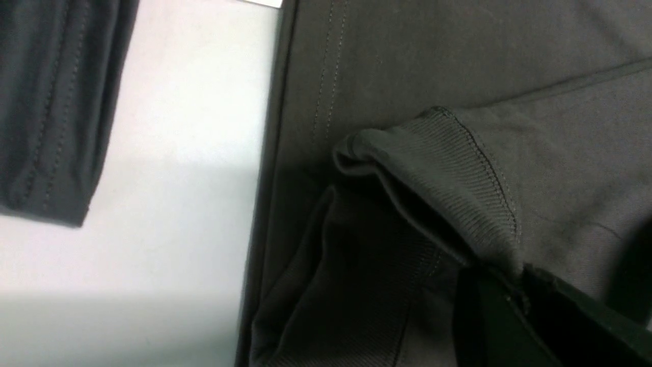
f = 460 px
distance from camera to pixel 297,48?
approximately 199 millimeters

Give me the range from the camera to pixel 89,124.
approximately 157 millimeters

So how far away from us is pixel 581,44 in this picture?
approximately 266 millimeters

